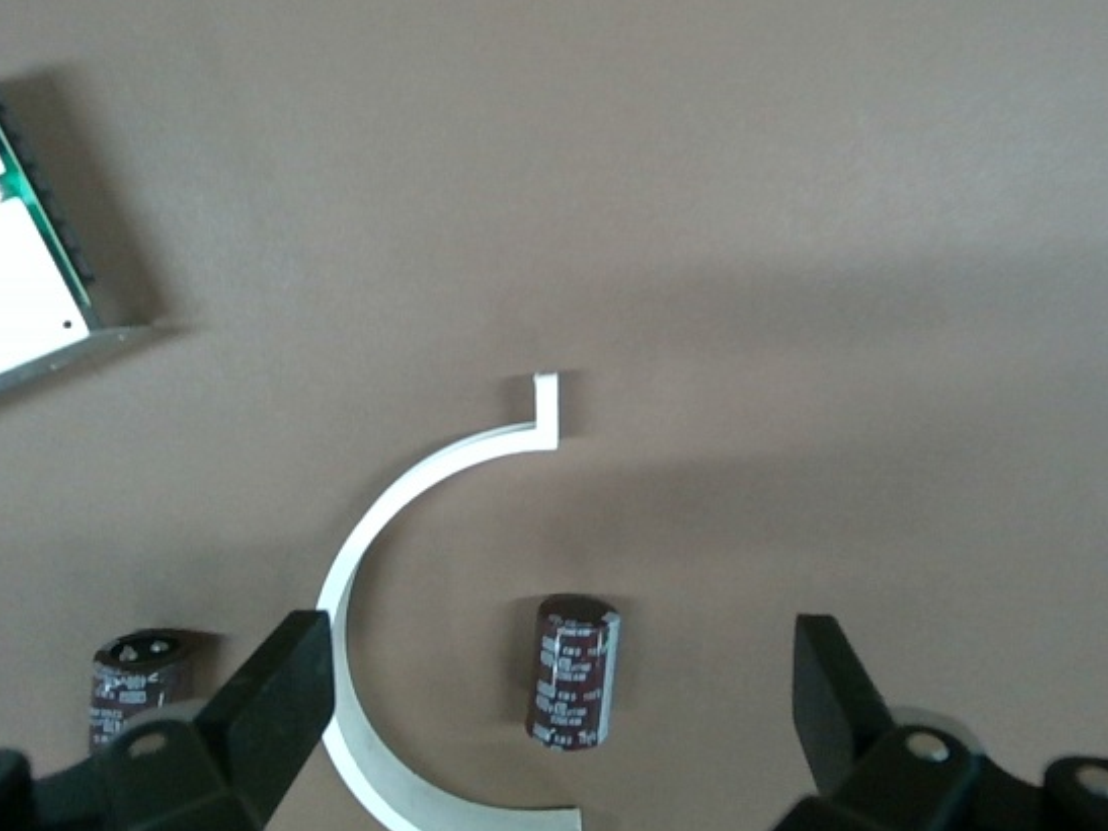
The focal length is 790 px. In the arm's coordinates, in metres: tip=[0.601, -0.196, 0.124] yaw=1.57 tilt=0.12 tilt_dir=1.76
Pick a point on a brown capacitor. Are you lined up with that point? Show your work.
Brown capacitor: at (140, 669)
Where the gripper would land: (545, 503)
Offset right in the picture ≈ -0.136 m
Offset up in the picture ≈ -0.043 m
Picture right, in the arm's axes = (cos(yaw), sin(yaw)) = (cos(1.57), sin(1.57)) = (0.001, 1.000)
Picture up, in the arm's axes = (-sin(yaw), cos(yaw)) = (-1.000, 0.001)
Move = offset right · picture right + offset up · picture up = -0.136 · (0.001, 1.000) + (-0.043) · (-1.000, 0.001) = (0.043, -0.136) m
Target = tip + move = (0.601, -0.196) + (0.043, -0.136) = (0.644, -0.332) m
Length of the move = √(0.043² + (-0.136)²) = 0.143 m
Lined up (within 0.02 m)? 0.143 ≥ 0.02, so no
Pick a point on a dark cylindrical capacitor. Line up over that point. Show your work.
Dark cylindrical capacitor: at (576, 649)
Where the gripper would land: (545, 503)
Offset right in the picture ≈ 0.008 m
Offset up in the picture ≈ -0.045 m
Picture right, in the arm's axes = (cos(yaw), sin(yaw)) = (cos(1.57), sin(1.57)) = (0.001, 1.000)
Picture up, in the arm's axes = (-sin(yaw), cos(yaw)) = (-1.000, 0.001)
Move = offset right · picture right + offset up · picture up = 0.008 · (0.001, 1.000) + (-0.045) · (-1.000, 0.001) = (0.045, 0.008) m
Target = tip + move = (0.601, -0.196) + (0.045, 0.008) = (0.646, -0.188) m
Length of the move = √(0.045² + 0.008²) = 0.046 m
Already lined up (within 0.02 m)? 0.046 ≥ 0.02, so no
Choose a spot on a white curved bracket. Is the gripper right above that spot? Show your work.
White curved bracket: at (406, 801)
Where the gripper would land: (545, 503)
Offset right in the picture ≈ -0.054 m
Offset up in the picture ≈ -0.104 m
Picture right, in the arm's axes = (cos(yaw), sin(yaw)) = (cos(1.57), sin(1.57)) = (0.001, 1.000)
Picture up, in the arm's axes = (-sin(yaw), cos(yaw)) = (-1.000, 0.001)
Move = offset right · picture right + offset up · picture up = -0.054 · (0.001, 1.000) + (-0.104) · (-1.000, 0.001) = (0.104, -0.054) m
Target = tip + move = (0.601, -0.196) + (0.104, -0.054) = (0.705, -0.250) m
Length of the move = √(0.104² + (-0.054)²) = 0.117 m
Lined up (within 0.02 m)? 0.117 ≥ 0.02, so no
